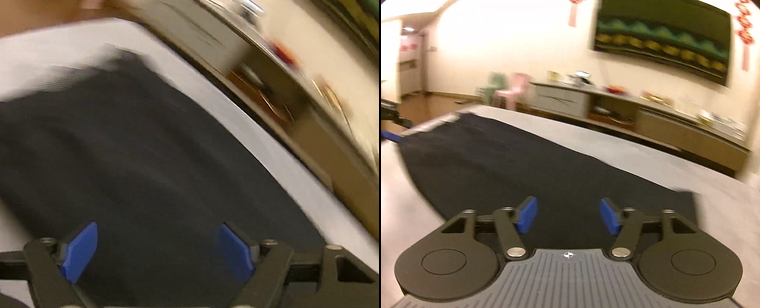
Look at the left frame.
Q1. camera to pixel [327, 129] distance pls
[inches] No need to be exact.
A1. 59 in

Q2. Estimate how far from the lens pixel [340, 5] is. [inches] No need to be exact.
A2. 54 in

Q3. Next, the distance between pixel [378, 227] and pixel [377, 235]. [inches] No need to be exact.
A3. 3 in

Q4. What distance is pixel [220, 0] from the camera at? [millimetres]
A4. 1585 mm

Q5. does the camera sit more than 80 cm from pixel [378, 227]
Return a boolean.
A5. true

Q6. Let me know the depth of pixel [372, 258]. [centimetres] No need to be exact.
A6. 56 cm

